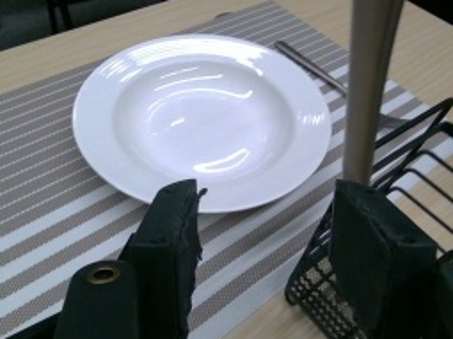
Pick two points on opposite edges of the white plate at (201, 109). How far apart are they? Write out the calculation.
Real size ≈ 20.5 cm
Edges: (73, 124), (329, 124)
Apparent size = 329 - 73 = 256 px
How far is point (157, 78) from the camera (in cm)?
35.8
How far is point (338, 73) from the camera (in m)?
0.422
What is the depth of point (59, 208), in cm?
29.2
